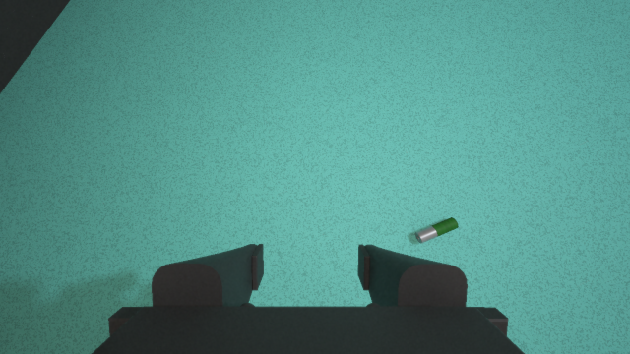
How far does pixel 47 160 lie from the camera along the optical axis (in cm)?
36.0

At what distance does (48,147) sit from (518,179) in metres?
0.660

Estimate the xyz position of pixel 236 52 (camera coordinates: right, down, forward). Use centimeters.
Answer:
(-12.6, -20.1, 40.4)

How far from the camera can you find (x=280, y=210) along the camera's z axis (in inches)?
12.94

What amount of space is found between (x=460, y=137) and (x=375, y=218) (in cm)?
16.8

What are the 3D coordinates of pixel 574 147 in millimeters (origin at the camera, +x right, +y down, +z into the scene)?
(352, -39, 340)

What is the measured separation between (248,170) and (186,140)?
0.345 feet

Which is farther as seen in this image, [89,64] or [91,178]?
[89,64]

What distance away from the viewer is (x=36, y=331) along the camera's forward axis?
0.297 m

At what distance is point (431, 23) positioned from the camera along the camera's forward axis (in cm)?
40.8

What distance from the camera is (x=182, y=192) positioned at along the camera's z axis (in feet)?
1.116

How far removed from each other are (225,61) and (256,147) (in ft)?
0.528

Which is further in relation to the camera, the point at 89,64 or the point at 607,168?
the point at 89,64

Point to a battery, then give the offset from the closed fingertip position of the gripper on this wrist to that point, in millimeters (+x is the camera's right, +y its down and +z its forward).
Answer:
[436, 230], offset (148, 24, 180)

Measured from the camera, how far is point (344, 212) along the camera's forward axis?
325 mm

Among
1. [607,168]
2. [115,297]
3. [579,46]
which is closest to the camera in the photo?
[115,297]

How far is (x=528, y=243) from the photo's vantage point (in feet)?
1.009

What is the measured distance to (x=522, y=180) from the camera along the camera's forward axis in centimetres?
33.0
